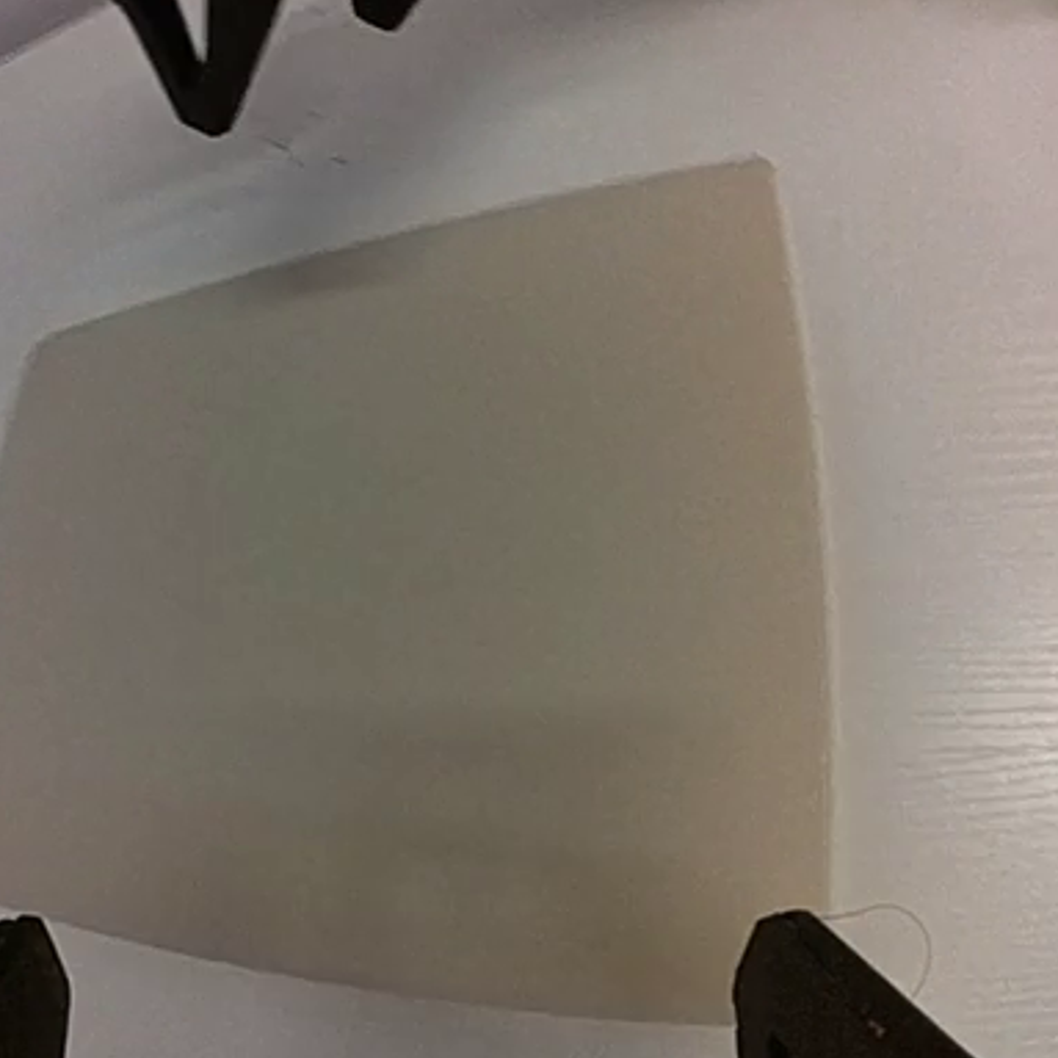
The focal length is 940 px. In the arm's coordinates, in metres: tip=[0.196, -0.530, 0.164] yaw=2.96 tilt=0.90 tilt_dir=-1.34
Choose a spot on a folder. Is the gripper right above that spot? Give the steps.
Folder: at (401, 600)
Going straight down, the gripper lands at: (666, 893)
Offset right in the image ≈ -0.074 m
Offset up in the image ≈ 0.085 m
Image right, in the arm's axes = (cos(yaw), sin(yaw)) = (cos(2.96), sin(2.96)) = (-0.984, 0.181)
Image up, in the arm's axes = (-sin(yaw), cos(yaw)) = (-0.181, -0.984)
Move = offset right · image right + offset up · image up = -0.074 · (-0.984, 0.181) + 0.085 · (-0.181, -0.984) = (0.057, -0.097) m
Target = tip + move = (0.196, -0.530) + (0.057, -0.097) = (0.253, -0.627) m
Distance to move = √(0.057² + (-0.097)²) = 0.113 m
Lined up (within 0.02 m)? 0.113 ≥ 0.02, so no
